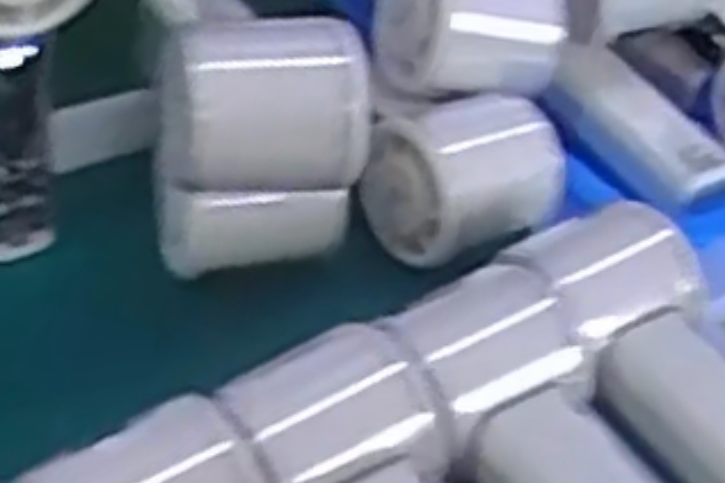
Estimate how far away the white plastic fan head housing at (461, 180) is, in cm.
56.9
